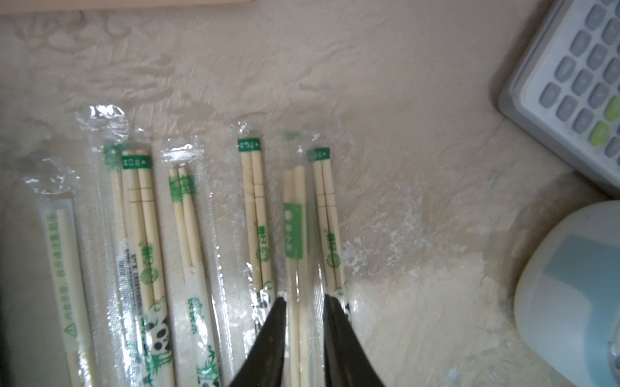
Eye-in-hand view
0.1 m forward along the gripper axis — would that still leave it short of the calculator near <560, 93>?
No

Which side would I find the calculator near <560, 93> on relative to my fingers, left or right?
Right

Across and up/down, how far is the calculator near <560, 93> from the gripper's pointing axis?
Right: 0.131 m; up: 0.080 m

